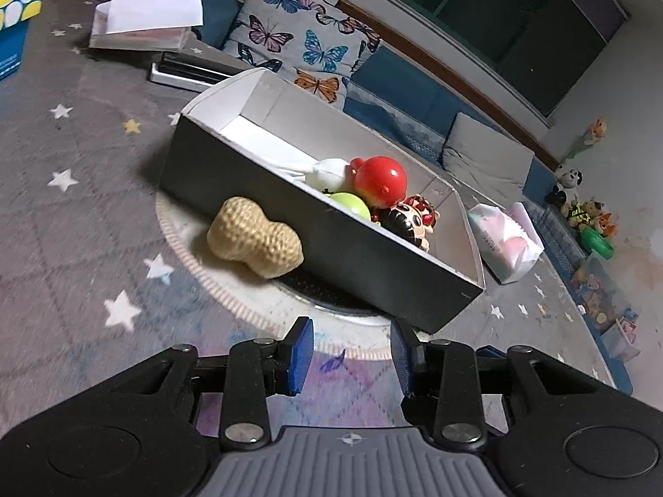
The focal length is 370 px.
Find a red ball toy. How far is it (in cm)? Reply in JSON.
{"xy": [379, 177], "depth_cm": 33.7}
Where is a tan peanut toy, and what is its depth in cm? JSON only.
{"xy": [240, 233], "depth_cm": 24.3}
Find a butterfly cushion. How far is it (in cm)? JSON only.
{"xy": [288, 30], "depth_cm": 147.0}
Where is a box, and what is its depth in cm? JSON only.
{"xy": [421, 287], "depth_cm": 30.8}
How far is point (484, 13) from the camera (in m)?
2.38
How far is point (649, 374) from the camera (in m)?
1.49
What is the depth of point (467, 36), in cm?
250.4
